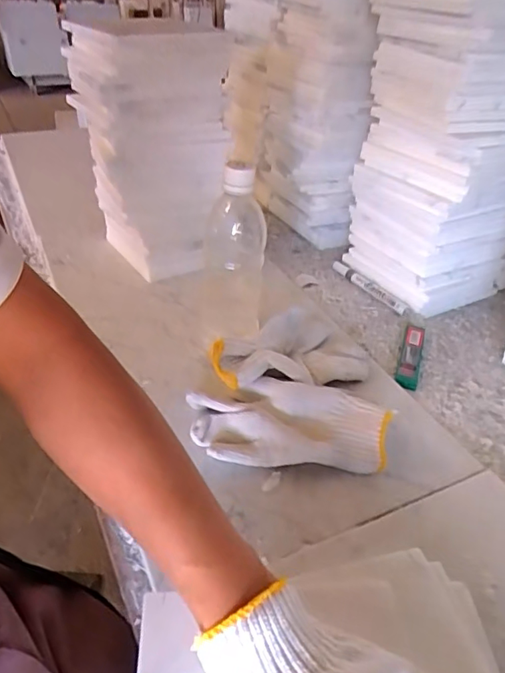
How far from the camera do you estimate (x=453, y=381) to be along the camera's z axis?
0.588 m

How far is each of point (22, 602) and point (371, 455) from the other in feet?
0.986

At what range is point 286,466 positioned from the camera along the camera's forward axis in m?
0.453

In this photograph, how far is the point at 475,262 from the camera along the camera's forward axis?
702 millimetres

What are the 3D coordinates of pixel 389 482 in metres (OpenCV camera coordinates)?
(0.119, 0.128, 0.456)

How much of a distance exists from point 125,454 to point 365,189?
0.548 metres

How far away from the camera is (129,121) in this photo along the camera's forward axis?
607 mm

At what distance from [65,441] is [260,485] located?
0.192m

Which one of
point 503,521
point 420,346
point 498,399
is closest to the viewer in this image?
point 503,521

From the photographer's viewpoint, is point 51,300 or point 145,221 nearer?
point 51,300

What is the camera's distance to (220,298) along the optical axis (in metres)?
0.605

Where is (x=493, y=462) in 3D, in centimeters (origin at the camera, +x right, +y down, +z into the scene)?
(22.7, 11.9, 49.3)

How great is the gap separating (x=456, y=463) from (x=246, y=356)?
21.9 centimetres

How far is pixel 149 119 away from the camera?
613 mm

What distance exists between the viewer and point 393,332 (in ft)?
2.155

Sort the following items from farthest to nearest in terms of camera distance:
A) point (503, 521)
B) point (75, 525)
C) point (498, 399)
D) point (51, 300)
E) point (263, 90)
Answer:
point (75, 525) → point (263, 90) → point (498, 399) → point (503, 521) → point (51, 300)

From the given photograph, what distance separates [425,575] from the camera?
1.141 ft

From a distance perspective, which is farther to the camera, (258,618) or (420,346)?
(420,346)

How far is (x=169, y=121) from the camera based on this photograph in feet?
2.052

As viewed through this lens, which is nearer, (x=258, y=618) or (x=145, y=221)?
(x=258, y=618)

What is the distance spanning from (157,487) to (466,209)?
505mm

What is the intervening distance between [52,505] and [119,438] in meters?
1.195

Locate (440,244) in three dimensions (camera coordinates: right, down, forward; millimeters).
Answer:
(231, -113, 638)
